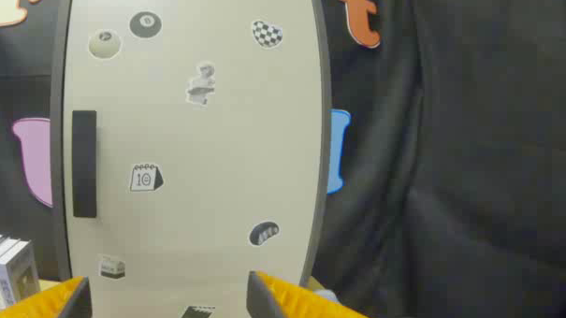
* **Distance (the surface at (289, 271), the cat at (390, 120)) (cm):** Cat not visible
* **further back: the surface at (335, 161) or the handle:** surface at (335, 161)
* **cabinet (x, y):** (195, 139)
